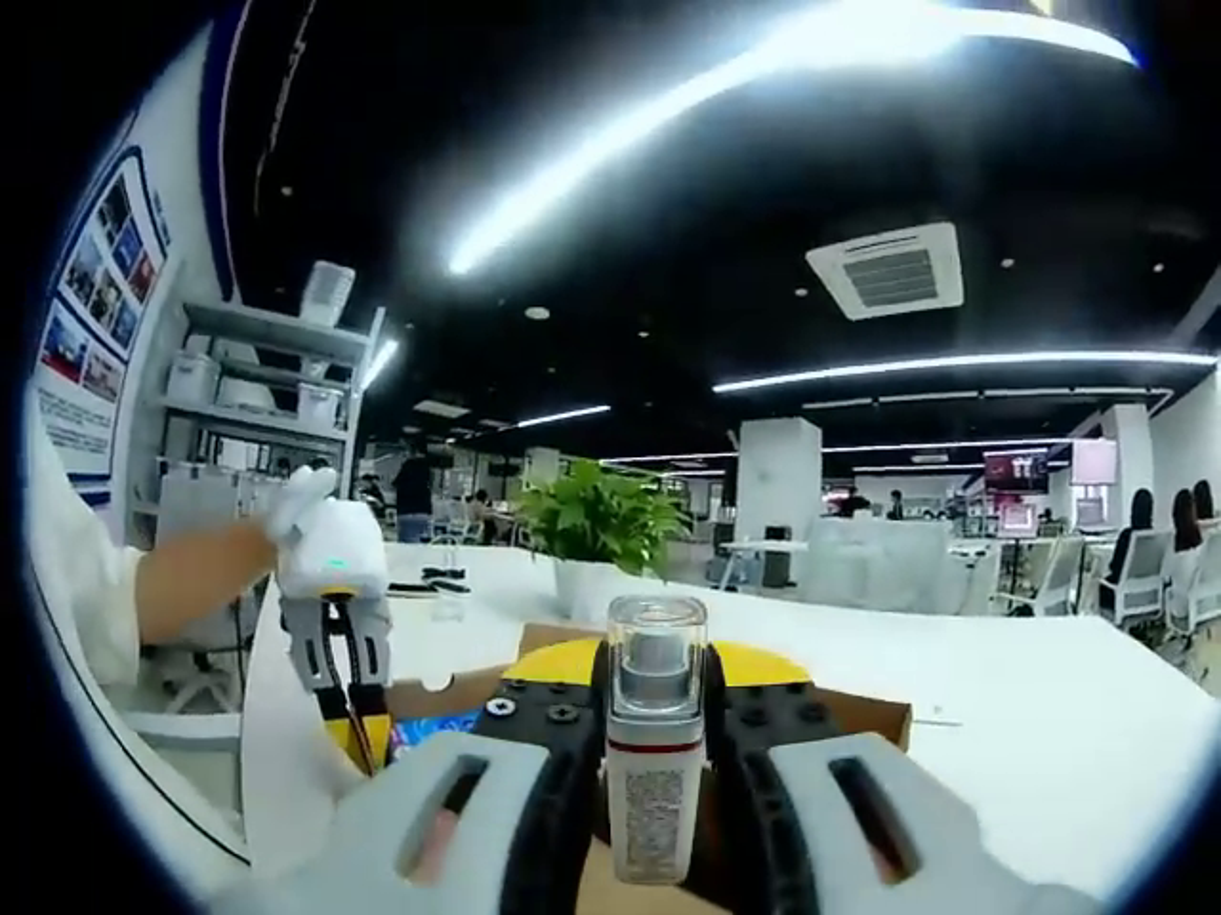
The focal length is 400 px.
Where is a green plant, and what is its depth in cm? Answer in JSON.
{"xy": [596, 515], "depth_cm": 78.0}
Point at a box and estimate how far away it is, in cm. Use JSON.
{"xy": [859, 713], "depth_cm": 24.8}
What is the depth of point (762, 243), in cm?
220.2
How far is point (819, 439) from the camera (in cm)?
527.8
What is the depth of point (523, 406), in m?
5.166
